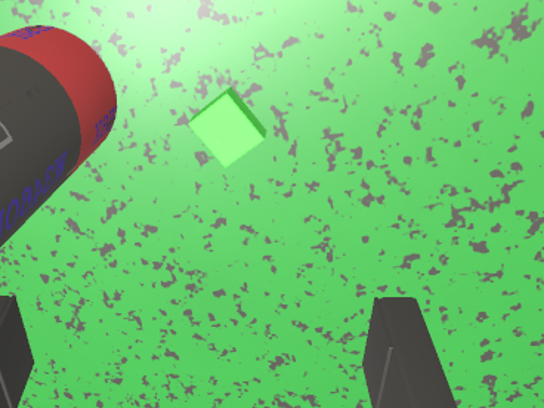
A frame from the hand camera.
Operator: Distance to point (317, 391) exceeds distance to the block at (228, 127) by how much, in mm? A rough figure will do. Digits only.
Robot: 68
Operator: Distance to point (306, 283) exceeds distance to point (445, 136) by how much, in mm? A rough figure will do. Digits only.
Robot: 34
Operator: How far is point (275, 231) from me, looking through this camera, in mm? A rough figure will do. Digits only.
Robot: 239
Operator: Distance of point (145, 73) from the lens, in mm? A rough figure will do. Digits only.
Robot: 213
Operator: depth from camera for point (522, 241)
(in mm) A rough figure will do. Digits only.
Robot: 233
Operator: Tell me if point (373, 114) is nearer to the camera than 90 mm.
Robot: No.
Operator: Between point (306, 283) and point (522, 241), what's the distance, in mm? A rough figure will do. Digits only.
Robot: 88
Operator: The block at (228, 127) is how far from point (317, 391), in mm? A rough figure will do. Digits only.
Robot: 142
